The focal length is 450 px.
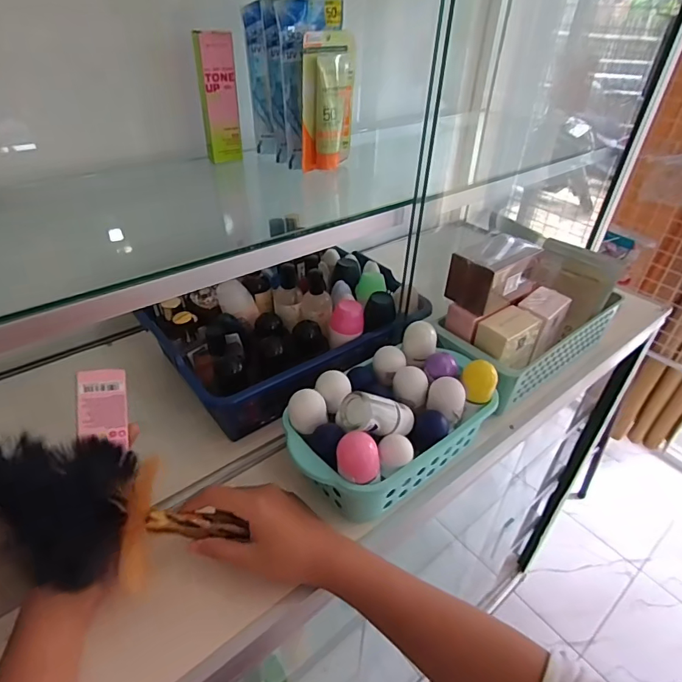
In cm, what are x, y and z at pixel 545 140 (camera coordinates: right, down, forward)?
(72.9, -71.2, 160.4)

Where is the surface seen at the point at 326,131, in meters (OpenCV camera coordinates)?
(-0.018, -0.249, 0.535)

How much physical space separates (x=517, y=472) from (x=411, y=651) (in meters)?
1.500

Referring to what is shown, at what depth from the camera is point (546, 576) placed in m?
1.365

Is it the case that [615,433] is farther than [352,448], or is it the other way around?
[615,433]

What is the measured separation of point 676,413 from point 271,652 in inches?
59.00

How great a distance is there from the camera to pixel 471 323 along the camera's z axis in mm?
561

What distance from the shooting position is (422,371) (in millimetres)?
495

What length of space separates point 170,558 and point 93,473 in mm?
101

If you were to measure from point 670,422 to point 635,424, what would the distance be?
112 mm

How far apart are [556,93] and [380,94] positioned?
74.2cm

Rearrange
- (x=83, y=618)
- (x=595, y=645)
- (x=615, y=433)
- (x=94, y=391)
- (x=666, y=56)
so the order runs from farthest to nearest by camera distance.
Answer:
(x=615, y=433)
(x=595, y=645)
(x=666, y=56)
(x=94, y=391)
(x=83, y=618)

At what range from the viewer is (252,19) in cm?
54.1

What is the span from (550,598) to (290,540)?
4.229ft

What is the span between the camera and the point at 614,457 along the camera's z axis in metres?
1.684

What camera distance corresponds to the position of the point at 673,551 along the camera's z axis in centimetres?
143.4

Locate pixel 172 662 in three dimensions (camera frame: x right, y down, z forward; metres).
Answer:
(-0.135, 0.258, 0.362)

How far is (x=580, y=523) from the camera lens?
153.1 cm

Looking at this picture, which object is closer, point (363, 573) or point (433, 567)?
point (363, 573)

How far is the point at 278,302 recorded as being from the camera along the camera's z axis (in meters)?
0.603

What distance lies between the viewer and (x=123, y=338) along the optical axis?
0.681 meters

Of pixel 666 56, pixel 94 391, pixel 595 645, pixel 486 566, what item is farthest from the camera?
pixel 486 566

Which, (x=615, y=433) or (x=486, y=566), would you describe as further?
(x=615, y=433)
